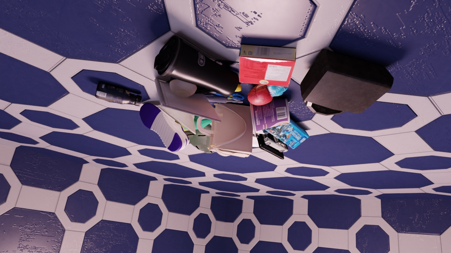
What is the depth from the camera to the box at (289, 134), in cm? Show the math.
Opposite edges: (264, 129), (309, 136)
Physical size parallel to the image plane ≈ 17.6 cm
Apparent size = √((309 − 264)² + (136 − 129)²) = 46 px
Focal length ≈ 320 px
Distance from the camera = focal length × physical size ÷ apparent size = 320 × 17.6 ÷ 46 = 122.4 cm
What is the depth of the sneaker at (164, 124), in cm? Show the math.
Opposite edges: (142, 105), (184, 147)
Physical size parallel to the image plane ≈ 23.5 cm
Apparent size = √((184 − 142)² + (147 − 105)²) = 59 px
Distance from the camera = focal length × physical size ÷ apparent size = 320 × 23.5 ÷ 59 = 127.5 cm
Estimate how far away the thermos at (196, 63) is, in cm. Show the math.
Opposite edges: (164, 44), (239, 90)
Physical size parallel to the image plane ≈ 23.6 cm
Apparent size = √((239 − 164)² + (90 − 44)²) = 88 px
Distance from the camera = focal length × physical size ÷ apparent size = 320 × 23.6 ÷ 88 = 85.8 cm
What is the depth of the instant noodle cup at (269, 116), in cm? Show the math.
Opposite edges: (251, 119), (289, 111)
Physical size parallel to the image plane ≈ 13.0 cm
Apparent size = √((289 − 251)² + (119 − 111)²) = 39 px
Distance from the camera = focal length × physical size ÷ apparent size = 320 × 13.0 ÷ 39 = 106.7 cm
